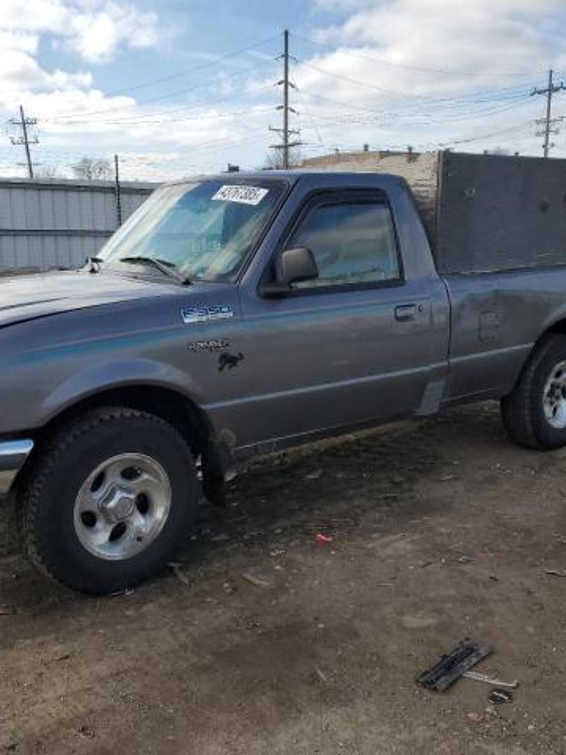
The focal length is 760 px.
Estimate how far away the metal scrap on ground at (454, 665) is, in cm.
300.8
